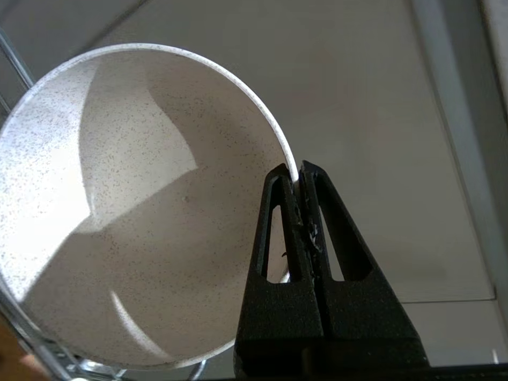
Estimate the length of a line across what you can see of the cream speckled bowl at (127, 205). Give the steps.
Actual size ≈ 12.9 cm
Opposite edges: (74, 349), (185, 51)
Apparent size = √((185 - 74)² + (349 - 51)²) = 318 px
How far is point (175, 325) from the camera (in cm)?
15.8
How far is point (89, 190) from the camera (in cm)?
17.8
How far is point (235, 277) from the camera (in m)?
0.167
